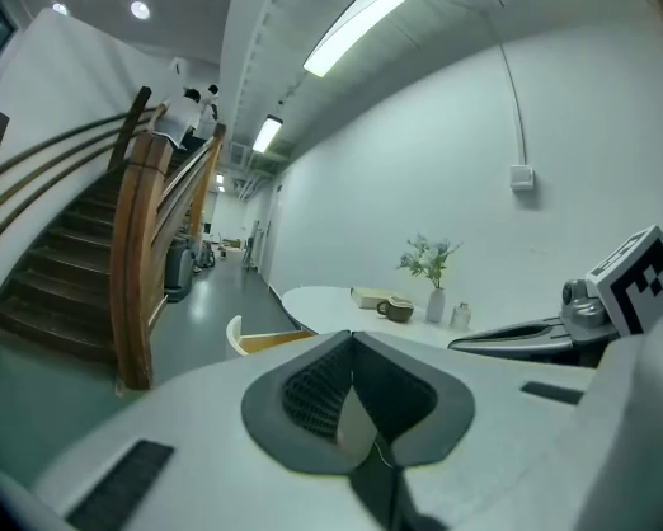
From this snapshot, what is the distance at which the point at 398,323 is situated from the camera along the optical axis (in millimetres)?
600

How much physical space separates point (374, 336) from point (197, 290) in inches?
111.20

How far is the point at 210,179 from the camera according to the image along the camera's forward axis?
7.636 ft

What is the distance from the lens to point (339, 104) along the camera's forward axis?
1758 millimetres

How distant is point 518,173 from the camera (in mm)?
454

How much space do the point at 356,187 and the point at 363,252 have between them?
1.720ft

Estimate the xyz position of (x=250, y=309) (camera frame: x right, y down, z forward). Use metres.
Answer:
(-0.946, 0.525, 2.194)

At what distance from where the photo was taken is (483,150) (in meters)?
0.59

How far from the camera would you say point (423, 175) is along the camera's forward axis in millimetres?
864

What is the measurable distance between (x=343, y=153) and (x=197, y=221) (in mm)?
2139

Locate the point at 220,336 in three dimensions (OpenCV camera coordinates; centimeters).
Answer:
(-95.7, 62.1, 153.2)

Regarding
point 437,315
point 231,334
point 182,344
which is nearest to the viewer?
point 231,334

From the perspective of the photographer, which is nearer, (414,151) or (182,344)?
(414,151)

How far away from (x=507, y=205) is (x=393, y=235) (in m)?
0.59

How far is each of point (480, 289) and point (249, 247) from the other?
13.466 feet

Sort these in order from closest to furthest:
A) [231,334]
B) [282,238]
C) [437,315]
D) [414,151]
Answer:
[231,334]
[437,315]
[414,151]
[282,238]

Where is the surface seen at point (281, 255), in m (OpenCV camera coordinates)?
(-0.698, -0.125, 2.641)

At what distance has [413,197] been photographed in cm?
91.6

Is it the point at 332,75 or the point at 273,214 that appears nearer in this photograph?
the point at 332,75

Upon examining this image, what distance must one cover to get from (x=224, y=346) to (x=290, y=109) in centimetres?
272.2

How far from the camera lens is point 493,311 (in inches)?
22.40

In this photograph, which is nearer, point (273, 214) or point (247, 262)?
point (273, 214)

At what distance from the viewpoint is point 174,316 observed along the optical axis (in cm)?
154.9
